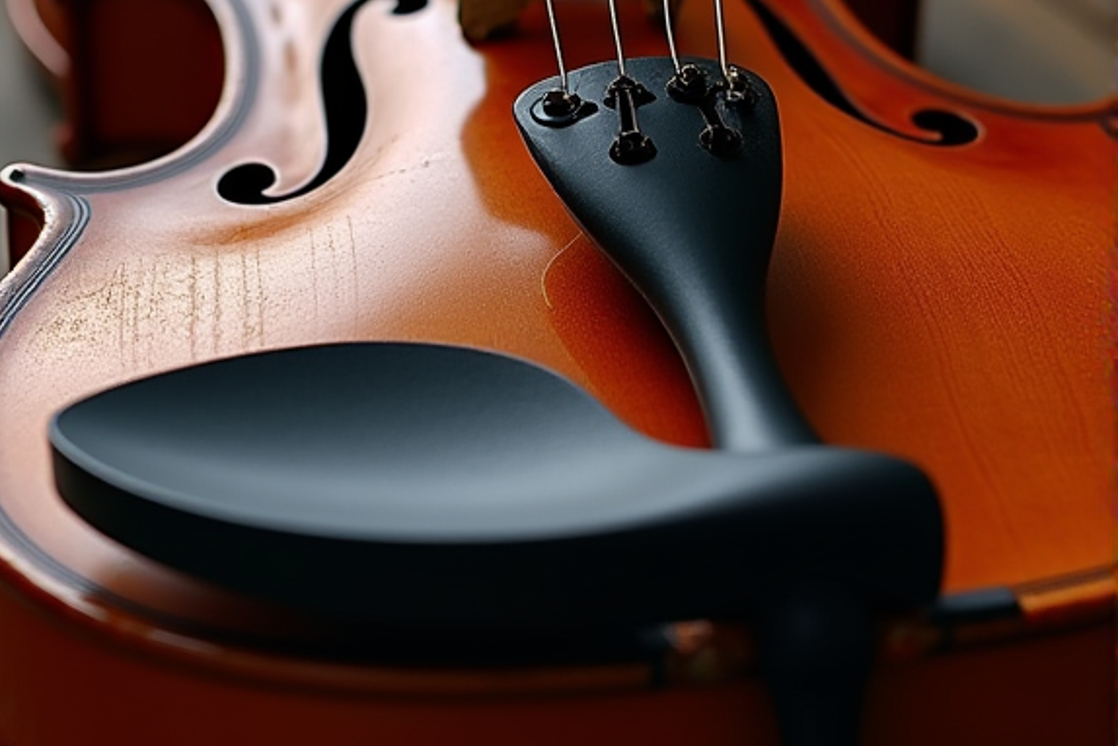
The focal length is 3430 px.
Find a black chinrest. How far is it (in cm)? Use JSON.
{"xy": [474, 497], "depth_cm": 49.2}
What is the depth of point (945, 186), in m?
0.570
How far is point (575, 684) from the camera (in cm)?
49.3
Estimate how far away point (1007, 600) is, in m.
0.498
